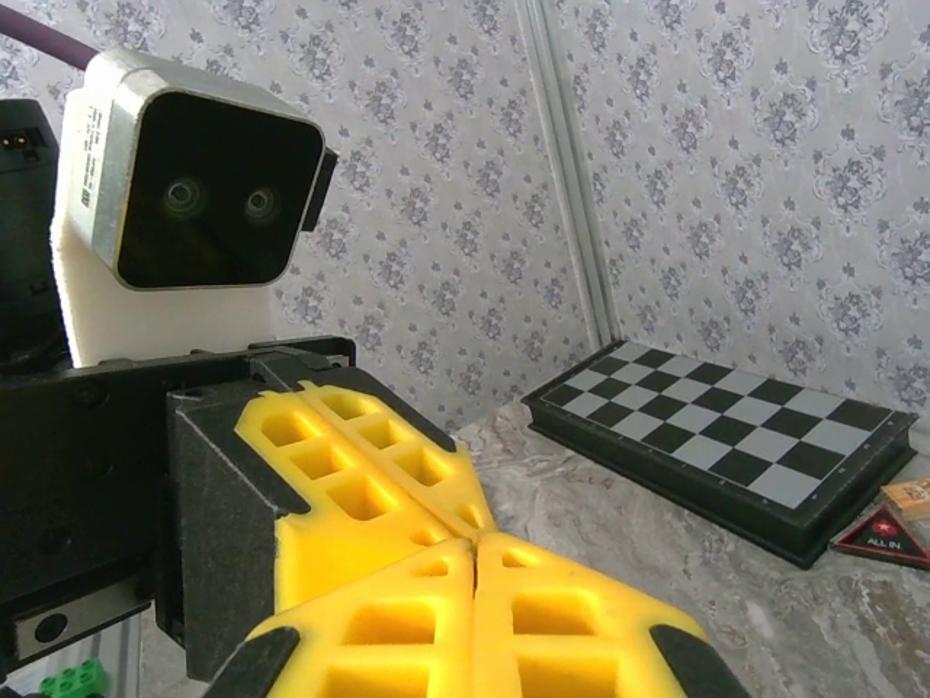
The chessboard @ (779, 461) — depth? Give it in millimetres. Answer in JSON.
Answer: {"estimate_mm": 493}
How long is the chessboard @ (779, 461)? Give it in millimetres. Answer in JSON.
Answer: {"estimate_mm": 357}
